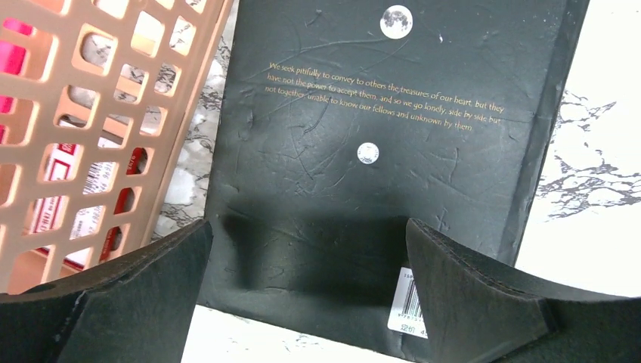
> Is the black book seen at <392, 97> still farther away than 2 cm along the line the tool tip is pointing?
Yes
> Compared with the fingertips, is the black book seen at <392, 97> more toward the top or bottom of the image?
Top.
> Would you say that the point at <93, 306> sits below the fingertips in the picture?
Yes.
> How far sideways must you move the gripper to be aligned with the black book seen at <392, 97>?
0.039 m right.
